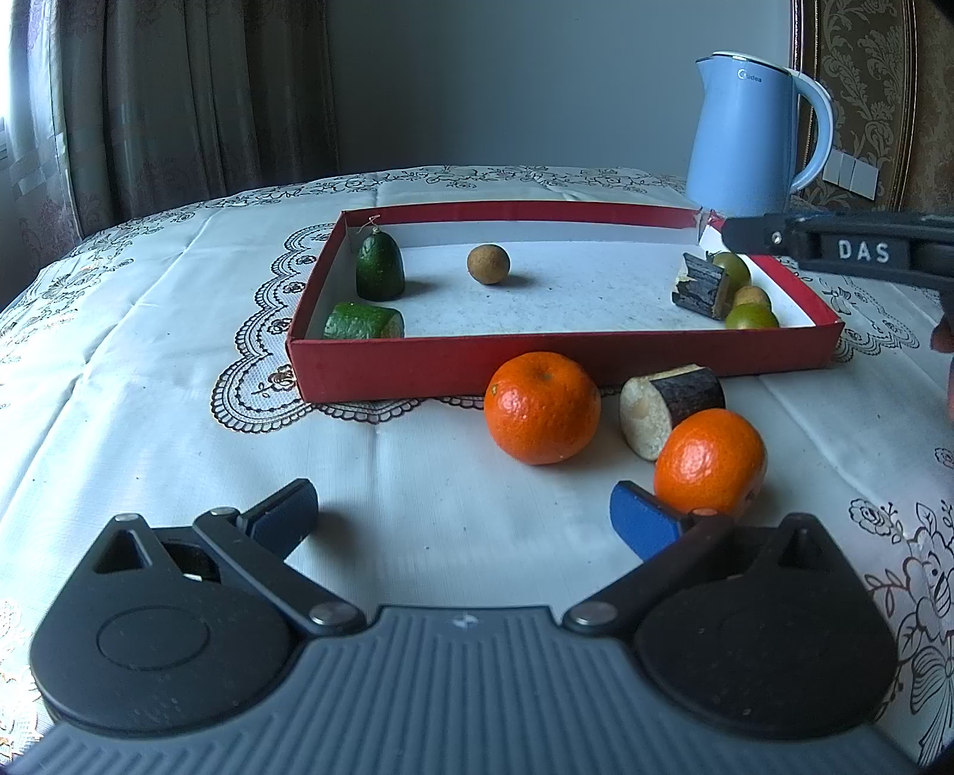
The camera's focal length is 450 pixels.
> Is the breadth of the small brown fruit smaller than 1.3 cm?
No.
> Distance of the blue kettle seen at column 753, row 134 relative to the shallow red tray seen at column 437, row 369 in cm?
Best guess: 53.7 cm.
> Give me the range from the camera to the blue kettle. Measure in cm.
41.3 cm from the camera.
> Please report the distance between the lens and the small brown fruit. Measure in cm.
Its depth is about 26.9 cm.
